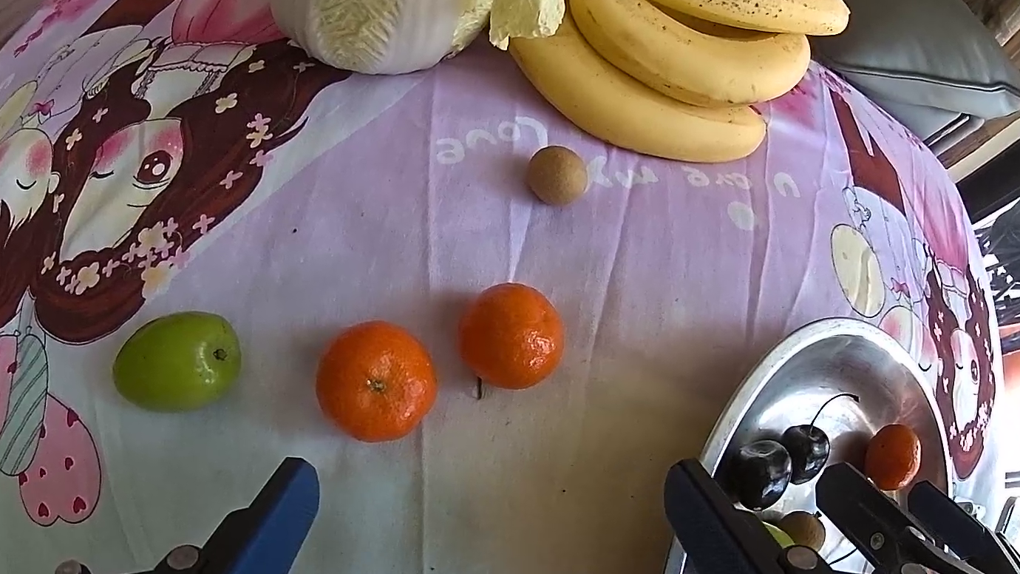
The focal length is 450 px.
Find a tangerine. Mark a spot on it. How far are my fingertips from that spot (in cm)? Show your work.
Where the fingertips would meet: at (488, 456), depth ~ 13.1 cm
Tangerine: at (373, 385), depth ~ 13.4 cm
Forward = object depth - fingertip depth = 13.4 - 13.1 = 0.3 cm
Right of the fingertips ~ -3.5 cm
Down from the fingertips ~ -2.0 cm
Total distance = sqrt(forward**2 + right**2 + down**2) = sqrt(0.3**2 + (-3.5)**2 + (-2.0)**2) = 4.0 cm
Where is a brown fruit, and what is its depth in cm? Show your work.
Position in the image: (558, 178)
Edge pixels: (535, 154), (579, 197)
Span in pixels = sqrt((579 - 535)**2 + (197 - 154)**2) = 62 px
Real span ~ 2.6 cm
Distance = focal length * real span / span in pixels = 450 * 2.6 / 62 = 18.9 cm
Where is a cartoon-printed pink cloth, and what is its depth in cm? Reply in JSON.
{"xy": [148, 155], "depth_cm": 16.8}
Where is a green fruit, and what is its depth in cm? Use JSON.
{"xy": [180, 362], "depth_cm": 12.9}
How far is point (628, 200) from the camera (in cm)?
19.8
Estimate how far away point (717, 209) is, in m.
0.203
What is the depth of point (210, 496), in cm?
14.1
